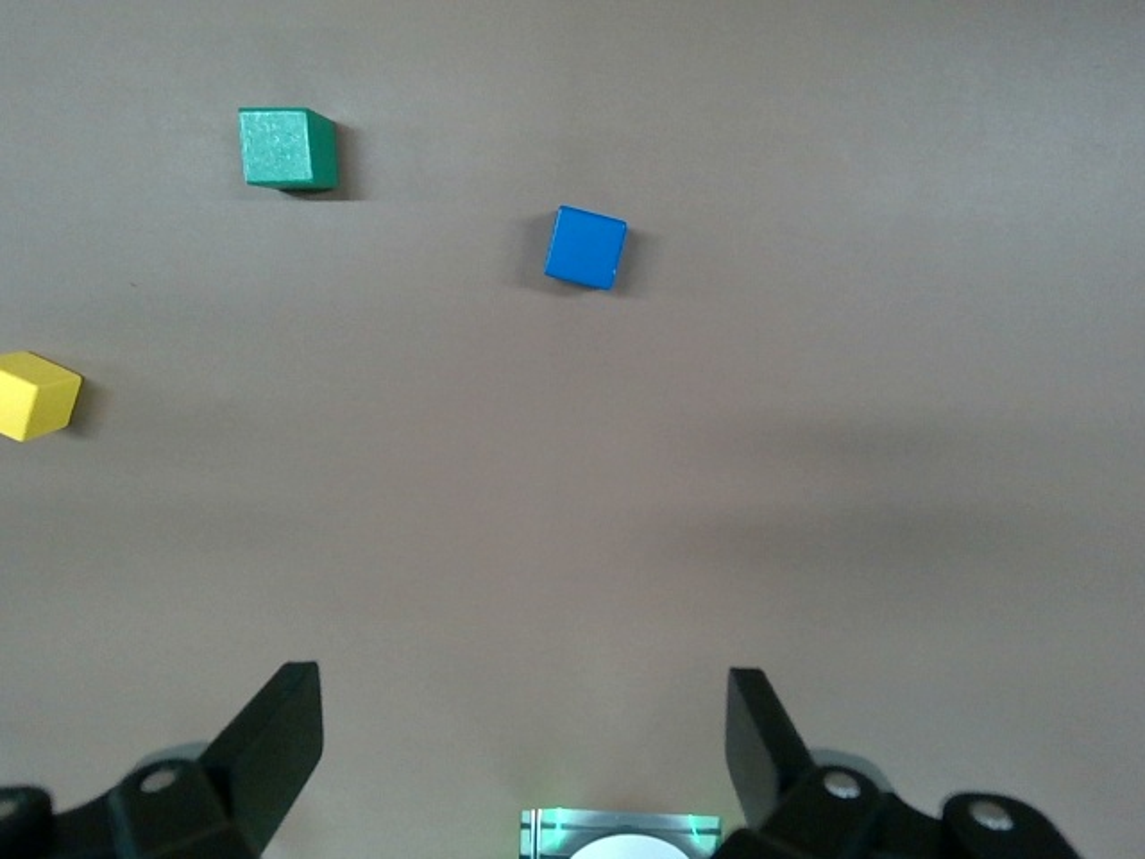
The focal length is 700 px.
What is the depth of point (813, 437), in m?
0.576
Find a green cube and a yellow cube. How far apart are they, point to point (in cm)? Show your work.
Green cube: at (288, 149), depth ≈ 47.4 cm
Yellow cube: at (36, 396), depth ≈ 51.9 cm
Gap in the image plane ≈ 26.9 cm
Depth gap = 51.9 - 47.4 = 4.5 cm
Straight-line distance = sqrt(gap in the image plane^2 + depth gap^2) = sqrt(26.9^2 + 4.5^2) = 27.3 cm
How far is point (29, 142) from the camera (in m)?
0.521
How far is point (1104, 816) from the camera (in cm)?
67.5
